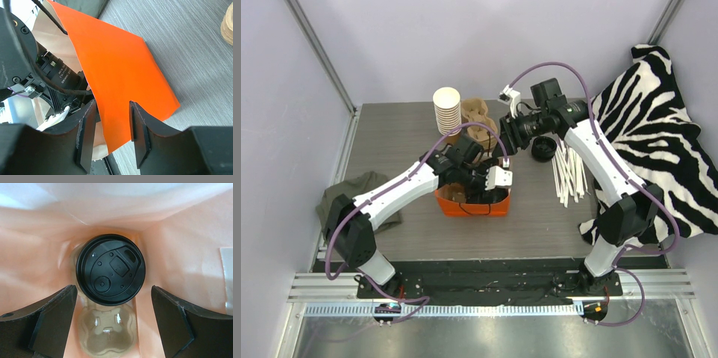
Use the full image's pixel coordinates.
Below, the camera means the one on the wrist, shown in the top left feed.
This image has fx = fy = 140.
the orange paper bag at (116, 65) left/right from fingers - right 0.2 centimeters
